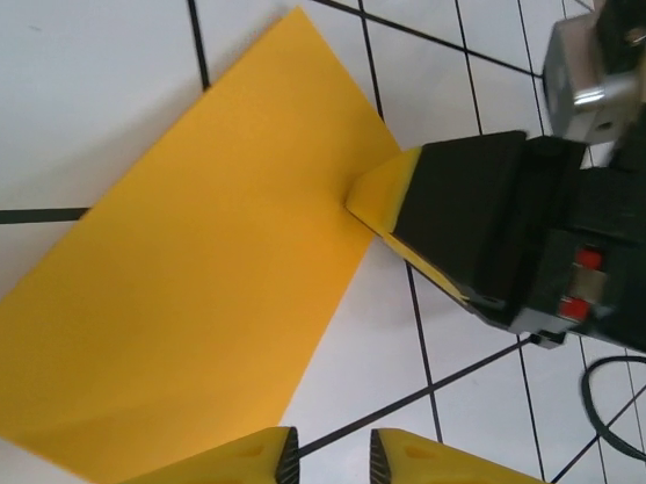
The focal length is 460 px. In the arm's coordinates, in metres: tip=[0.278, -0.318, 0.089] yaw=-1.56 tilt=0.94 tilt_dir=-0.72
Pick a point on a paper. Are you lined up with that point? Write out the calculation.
Paper: at (191, 267)
Where the gripper would land if it went straight down: (174, 416)
Gap right in the picture ≈ 0.002 m
Gap up in the picture ≈ 0.050 m
Picture right, in the arm's axes = (cos(yaw), sin(yaw)) = (cos(-1.56), sin(-1.56)) = (0.011, -1.000)
Picture up, in the arm's axes = (-sin(yaw), cos(yaw)) = (1.000, 0.011)
Move = gap right * picture right + gap up * picture up = 0.002 * (0.011, -1.000) + 0.050 * (1.000, 0.011) = (0.050, -0.001) m
Goal = tip + move = (0.278, -0.318) + (0.050, -0.001) = (0.328, -0.319) m
Distance to move = sqrt(0.050^2 + (-0.001)^2) = 0.050 m
Lined up (within 0.02 m)? 0.050 >= 0.02, so no
